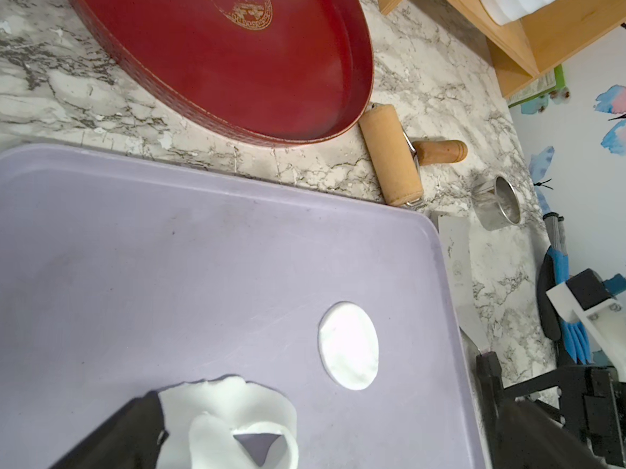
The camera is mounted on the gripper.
The dough at (350, 351) lies roughly 8.0 inches from the fingertips.
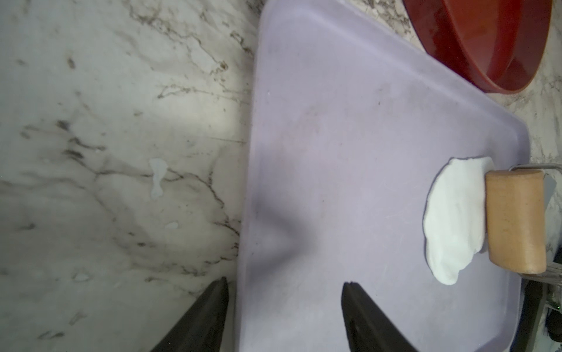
The wooden roller lies roughly 10.1 inches from the fingertips.
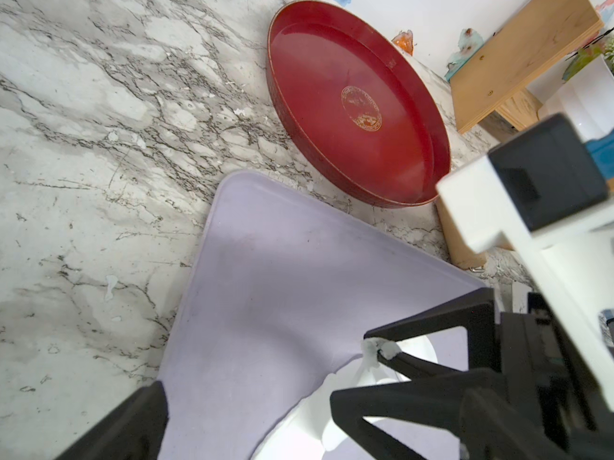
The round red tray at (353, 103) lies roughly 15.7 inches from the fingertips.
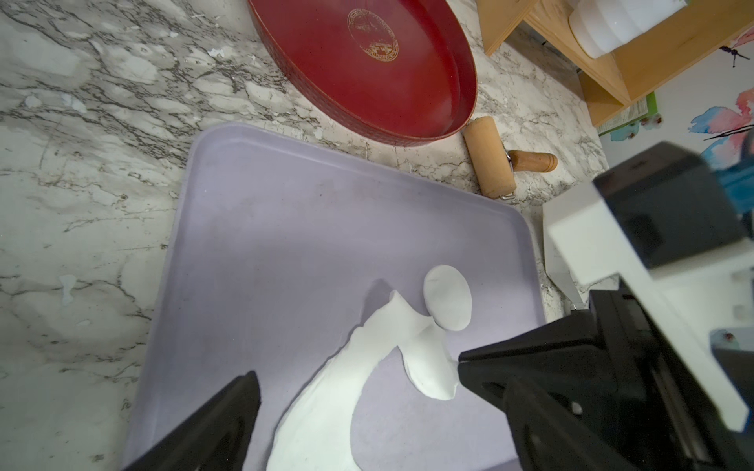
The round red tray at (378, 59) lies roughly 13.5 inches from the fingertips.
